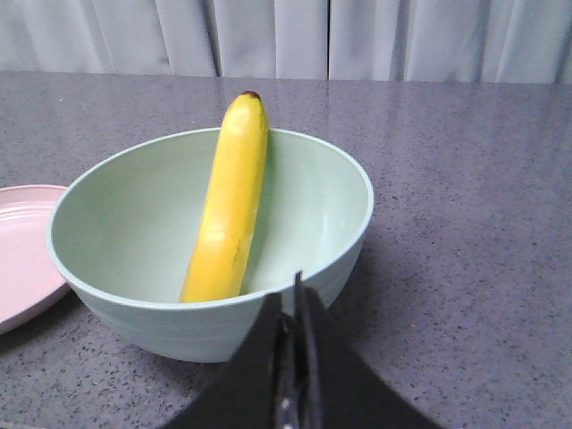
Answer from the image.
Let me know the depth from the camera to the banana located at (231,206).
12.4 inches
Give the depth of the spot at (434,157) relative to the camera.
19.9 inches
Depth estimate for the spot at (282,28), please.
28.1 inches
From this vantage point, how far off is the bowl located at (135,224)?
13.2 inches
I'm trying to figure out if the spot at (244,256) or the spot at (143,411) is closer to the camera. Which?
the spot at (143,411)
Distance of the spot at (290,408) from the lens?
3.9 inches
